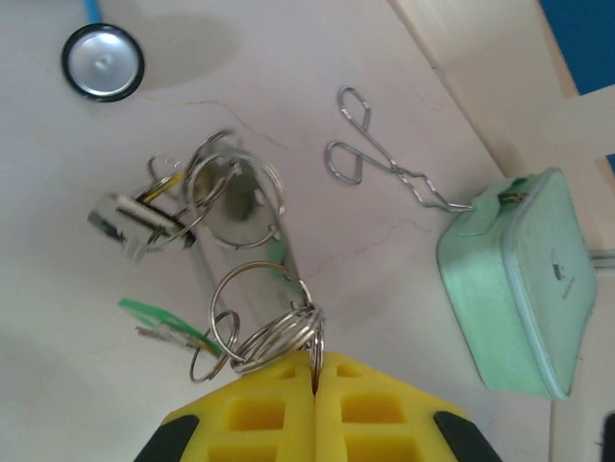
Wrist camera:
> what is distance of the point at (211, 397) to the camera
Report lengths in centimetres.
7.0 cm.
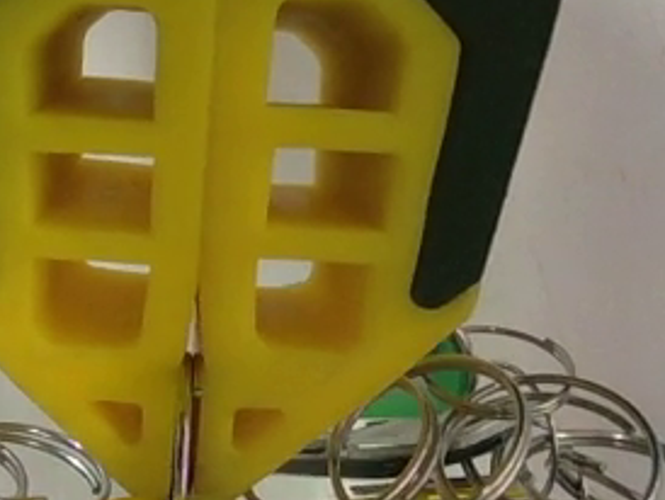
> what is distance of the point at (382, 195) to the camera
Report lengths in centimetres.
8.3 cm.
